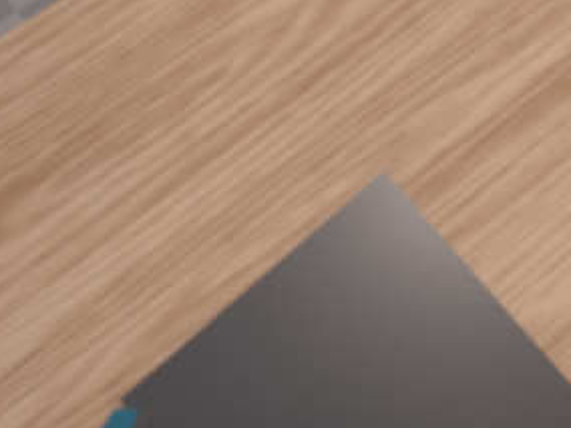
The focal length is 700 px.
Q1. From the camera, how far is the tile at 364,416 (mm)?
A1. 190mm.

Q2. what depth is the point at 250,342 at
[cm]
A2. It's 19cm away.

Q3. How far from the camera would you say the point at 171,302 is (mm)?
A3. Depth: 197mm.

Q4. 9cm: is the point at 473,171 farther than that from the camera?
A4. yes

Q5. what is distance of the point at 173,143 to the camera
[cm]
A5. 21cm or so.

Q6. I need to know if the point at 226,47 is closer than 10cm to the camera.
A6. no

